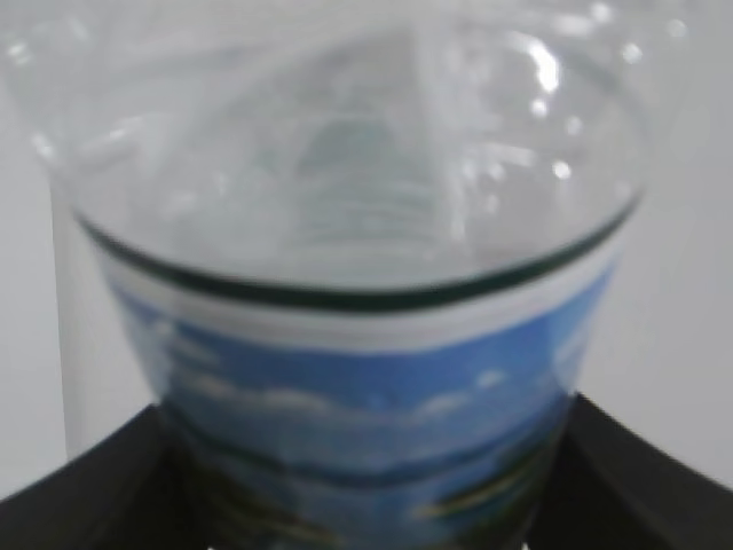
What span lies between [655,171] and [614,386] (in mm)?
135

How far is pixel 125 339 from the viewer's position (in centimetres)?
40.0

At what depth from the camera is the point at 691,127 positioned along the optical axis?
33.9 centimetres

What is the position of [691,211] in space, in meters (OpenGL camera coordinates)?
(0.191, 0.025, -0.336)

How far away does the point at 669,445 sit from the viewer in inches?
13.43

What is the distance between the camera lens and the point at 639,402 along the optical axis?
34.7cm

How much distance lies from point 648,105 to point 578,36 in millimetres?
68

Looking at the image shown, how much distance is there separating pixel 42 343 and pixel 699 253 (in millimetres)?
427

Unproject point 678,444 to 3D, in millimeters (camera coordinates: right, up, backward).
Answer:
(187, -115, -343)

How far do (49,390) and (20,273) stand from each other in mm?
83

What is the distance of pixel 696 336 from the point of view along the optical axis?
336mm

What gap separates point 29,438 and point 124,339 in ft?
0.269

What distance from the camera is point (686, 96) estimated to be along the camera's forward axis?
0.342 m

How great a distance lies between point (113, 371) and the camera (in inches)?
15.75

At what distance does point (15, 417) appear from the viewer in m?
0.356

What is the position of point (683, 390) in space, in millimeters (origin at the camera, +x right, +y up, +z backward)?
(188, -82, -340)

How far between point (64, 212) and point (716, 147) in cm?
43.0

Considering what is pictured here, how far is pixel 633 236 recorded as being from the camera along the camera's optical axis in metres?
0.350
